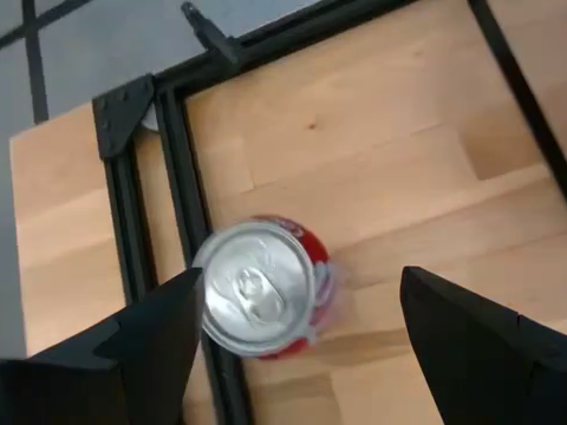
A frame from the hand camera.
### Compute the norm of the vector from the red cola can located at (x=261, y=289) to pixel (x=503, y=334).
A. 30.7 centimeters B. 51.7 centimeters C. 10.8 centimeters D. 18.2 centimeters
C

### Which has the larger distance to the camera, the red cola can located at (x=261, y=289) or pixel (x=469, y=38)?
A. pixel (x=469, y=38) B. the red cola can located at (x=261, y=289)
A

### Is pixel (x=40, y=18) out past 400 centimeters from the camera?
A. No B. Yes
A

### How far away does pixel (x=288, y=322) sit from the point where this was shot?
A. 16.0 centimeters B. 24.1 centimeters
A

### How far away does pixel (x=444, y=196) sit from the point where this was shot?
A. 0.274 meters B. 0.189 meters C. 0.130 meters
A

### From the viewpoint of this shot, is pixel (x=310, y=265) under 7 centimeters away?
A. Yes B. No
B

